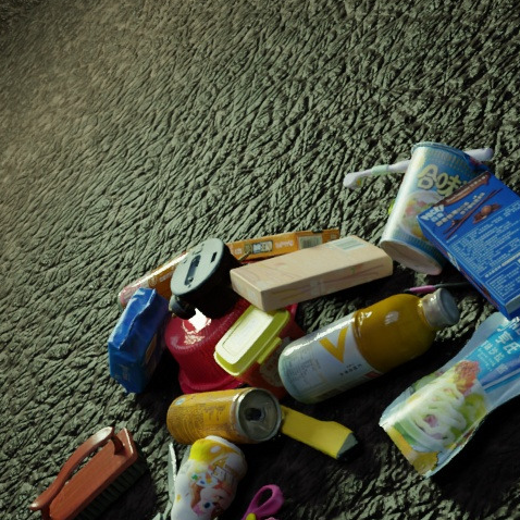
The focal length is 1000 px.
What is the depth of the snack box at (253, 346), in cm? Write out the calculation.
Edges: (293, 308), (271, 393)
Real size ≈ 9.5 cm
Size in pixels = √((293 - 271)² + (393 - 308)²) = 88 px
Depth = focal length × real size / size in pixels = 1000 × 9.5 / 88 = 108.0 cm
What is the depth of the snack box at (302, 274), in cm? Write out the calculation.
Edges: (238, 294), (385, 252)
Real size ≈ 16.5 cm
Size in pixels = √((385 - 238)² + (294 - 252)²) = 153 px
Depth = focal length × real size / size in pixels = 1000 × 16.5 / 153 = 107.8 cm
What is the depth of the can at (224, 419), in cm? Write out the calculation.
Edges: (166, 417), (282, 415)
Real size ≈ 12.4 cm
Size in pixels = √((282 - 166)² + (417 - 415)²) = 116 px
Depth = focal length × real size / size in pixels = 1000 × 12.4 / 116 = 106.9 cm
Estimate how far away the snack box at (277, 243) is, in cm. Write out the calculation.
Edges: (231, 253), (340, 234)
Real size ≈ 13.4 cm
Size in pixels = √((340 - 231)² + (253 - 234)²) = 111 px
Depth = focal length × real size / size in pixels = 1000 × 13.4 / 111 = 120.7 cm
